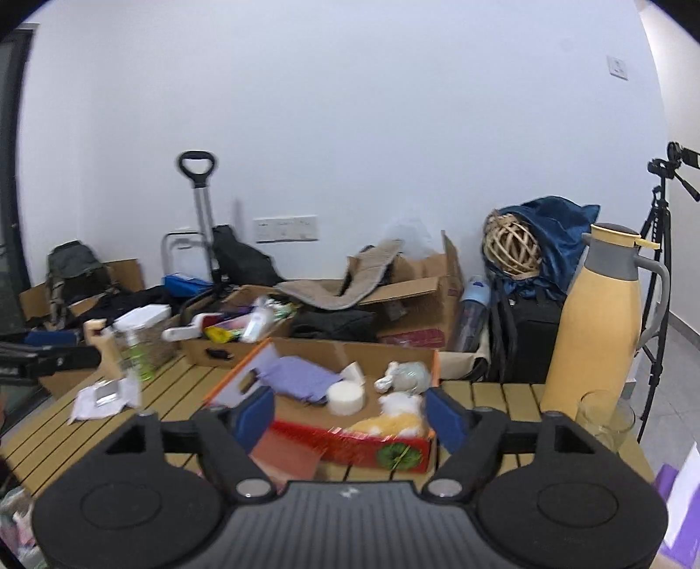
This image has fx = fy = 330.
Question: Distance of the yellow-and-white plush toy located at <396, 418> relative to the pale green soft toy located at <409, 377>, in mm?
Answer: Best guess: 110 millimetres.

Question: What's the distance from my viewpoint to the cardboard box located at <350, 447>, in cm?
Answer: Depth: 38.4 centimetres.

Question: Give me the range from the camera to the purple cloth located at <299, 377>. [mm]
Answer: Estimated at 558 millimetres.

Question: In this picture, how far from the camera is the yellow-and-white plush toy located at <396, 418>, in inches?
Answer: Around 16.3 inches.

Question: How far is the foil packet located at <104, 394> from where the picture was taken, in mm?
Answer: Estimated at 548 millimetres.

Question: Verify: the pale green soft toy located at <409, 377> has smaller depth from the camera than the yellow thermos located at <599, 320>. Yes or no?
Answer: no

